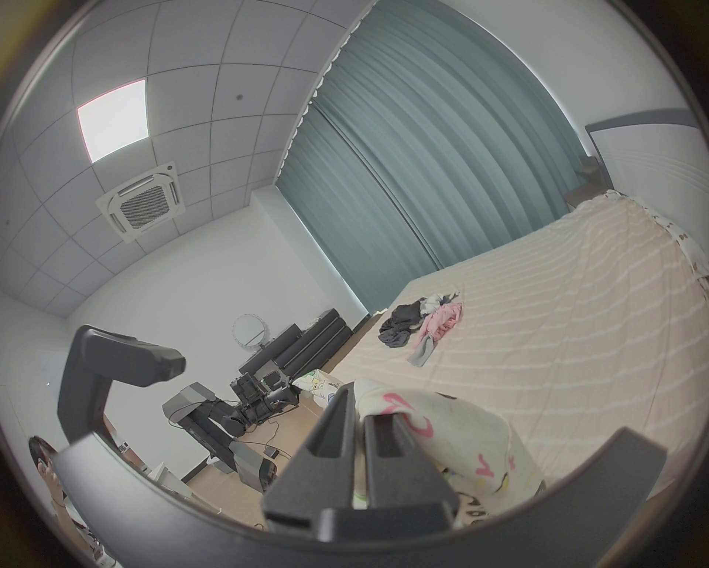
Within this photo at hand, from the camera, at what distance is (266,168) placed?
253.9 centimetres

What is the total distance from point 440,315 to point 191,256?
3343mm

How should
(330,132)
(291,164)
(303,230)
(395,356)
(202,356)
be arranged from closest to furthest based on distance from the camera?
(395,356) → (330,132) → (202,356) → (291,164) → (303,230)

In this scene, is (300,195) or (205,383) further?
(300,195)

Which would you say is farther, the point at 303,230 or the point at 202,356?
the point at 303,230

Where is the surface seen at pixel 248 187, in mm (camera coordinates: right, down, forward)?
(-1707, -1570, 2651)

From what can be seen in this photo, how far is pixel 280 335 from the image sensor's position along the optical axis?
248.6cm

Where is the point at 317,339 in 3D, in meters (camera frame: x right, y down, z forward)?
(-0.548, 0.813, 2.742)

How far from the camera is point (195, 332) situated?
2160mm

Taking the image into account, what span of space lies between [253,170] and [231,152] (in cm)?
58.8

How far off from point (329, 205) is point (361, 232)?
0.614 m

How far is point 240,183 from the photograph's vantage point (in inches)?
96.33

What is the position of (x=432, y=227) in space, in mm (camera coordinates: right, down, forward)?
(801, -580, 1816)

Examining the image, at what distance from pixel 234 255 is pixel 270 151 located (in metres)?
1.670

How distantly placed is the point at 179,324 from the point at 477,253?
3.771m

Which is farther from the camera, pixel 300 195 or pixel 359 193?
pixel 300 195

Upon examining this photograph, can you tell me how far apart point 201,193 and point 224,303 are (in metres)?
1.584

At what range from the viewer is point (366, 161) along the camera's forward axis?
185.5 centimetres

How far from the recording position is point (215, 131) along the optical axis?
4.493 ft

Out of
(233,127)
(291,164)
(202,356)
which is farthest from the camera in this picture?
(291,164)

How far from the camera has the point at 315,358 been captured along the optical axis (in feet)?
8.634

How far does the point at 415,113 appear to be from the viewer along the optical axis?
128.7 cm

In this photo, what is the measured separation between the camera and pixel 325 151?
2088 millimetres
